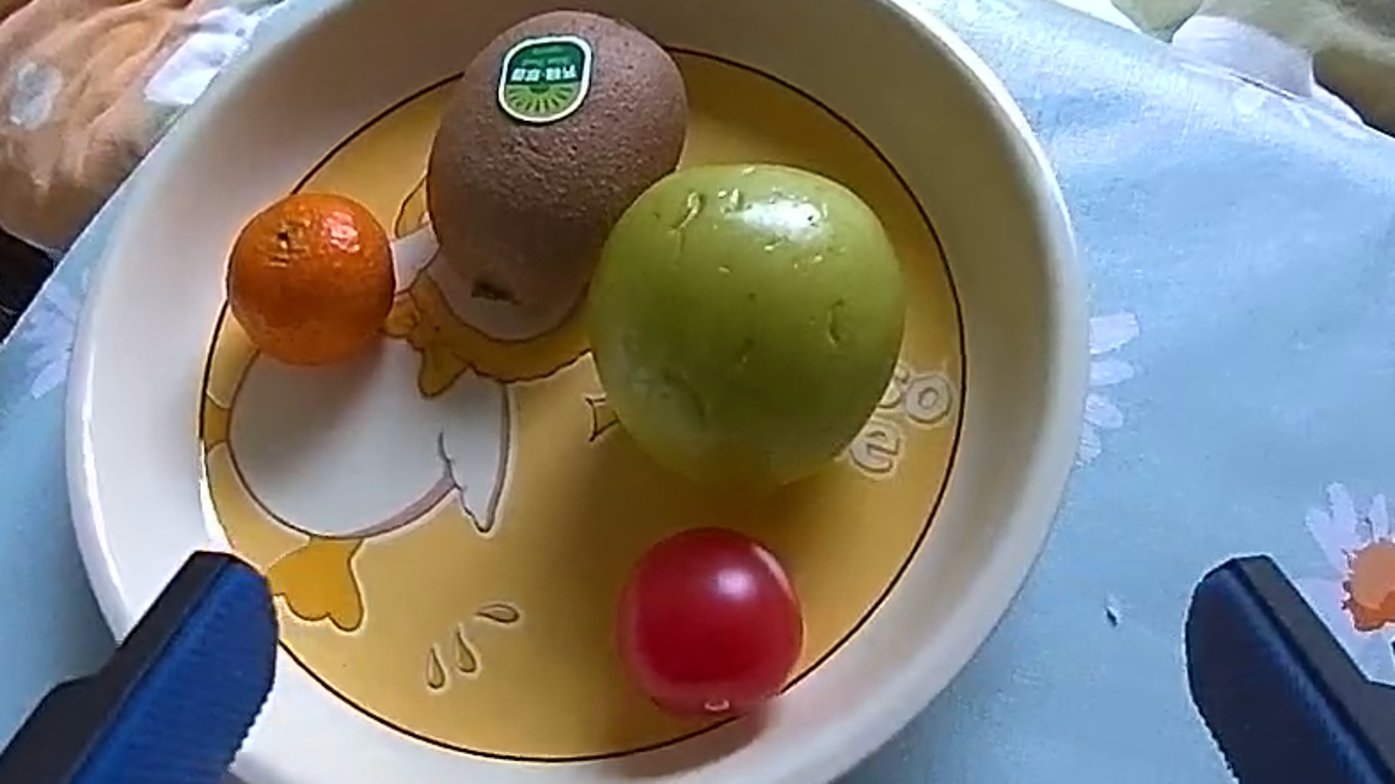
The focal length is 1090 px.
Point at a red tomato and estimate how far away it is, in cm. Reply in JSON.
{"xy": [707, 621], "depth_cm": 16.5}
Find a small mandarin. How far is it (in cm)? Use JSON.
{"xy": [307, 279], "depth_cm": 20.3}
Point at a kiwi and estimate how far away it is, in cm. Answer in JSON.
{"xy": [556, 155], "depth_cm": 20.5}
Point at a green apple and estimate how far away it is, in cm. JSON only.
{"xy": [748, 323], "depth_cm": 16.7}
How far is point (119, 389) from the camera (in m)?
0.202
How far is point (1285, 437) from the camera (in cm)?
20.3
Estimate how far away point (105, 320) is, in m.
0.204
